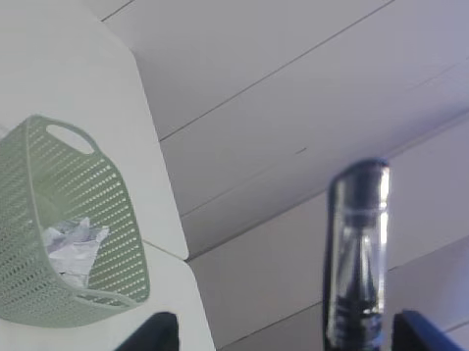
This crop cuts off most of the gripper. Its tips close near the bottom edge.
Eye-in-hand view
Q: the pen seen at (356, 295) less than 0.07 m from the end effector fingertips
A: Yes.
